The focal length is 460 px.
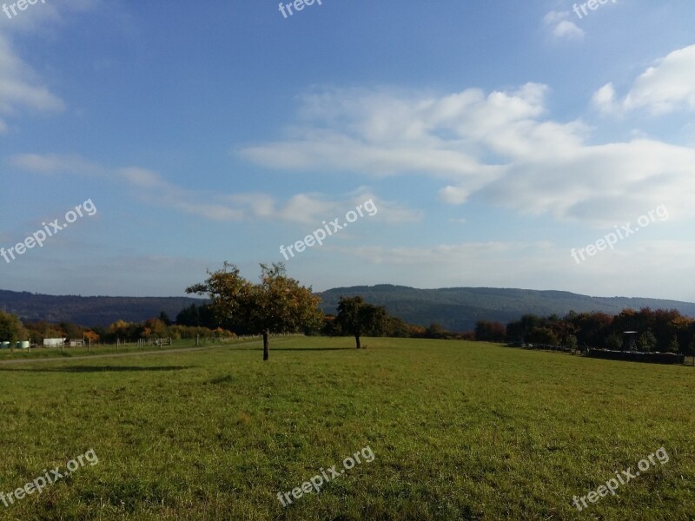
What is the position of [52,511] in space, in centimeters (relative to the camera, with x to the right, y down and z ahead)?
(-603, 513, 947)

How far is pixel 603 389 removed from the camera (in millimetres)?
28109

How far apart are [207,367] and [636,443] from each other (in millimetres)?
29604

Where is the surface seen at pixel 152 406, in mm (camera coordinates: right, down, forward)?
(-7948, 5965, 18859)

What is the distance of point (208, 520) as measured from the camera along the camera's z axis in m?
9.02

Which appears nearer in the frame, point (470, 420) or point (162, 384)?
point (470, 420)

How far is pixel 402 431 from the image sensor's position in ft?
51.5

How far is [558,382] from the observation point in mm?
31484

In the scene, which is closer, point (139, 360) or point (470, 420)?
point (470, 420)

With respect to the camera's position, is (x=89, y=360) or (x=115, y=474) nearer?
(x=115, y=474)

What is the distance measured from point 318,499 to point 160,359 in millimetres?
45658

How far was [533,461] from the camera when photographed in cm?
1244

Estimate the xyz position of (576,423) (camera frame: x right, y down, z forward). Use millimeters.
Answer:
(8502, 6050, 17188)

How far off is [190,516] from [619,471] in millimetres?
10344

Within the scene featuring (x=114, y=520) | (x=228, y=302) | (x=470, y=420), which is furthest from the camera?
(x=228, y=302)

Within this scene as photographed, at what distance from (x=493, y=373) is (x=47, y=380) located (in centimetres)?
3174

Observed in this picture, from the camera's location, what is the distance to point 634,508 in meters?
9.57

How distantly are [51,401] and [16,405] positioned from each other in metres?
1.27

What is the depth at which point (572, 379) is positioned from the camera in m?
34.5

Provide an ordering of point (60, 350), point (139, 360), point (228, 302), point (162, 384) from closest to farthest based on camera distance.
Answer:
point (162, 384)
point (228, 302)
point (139, 360)
point (60, 350)

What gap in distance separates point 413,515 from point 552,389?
20967 millimetres

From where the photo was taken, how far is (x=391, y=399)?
69.2ft

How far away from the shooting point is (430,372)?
1340 inches
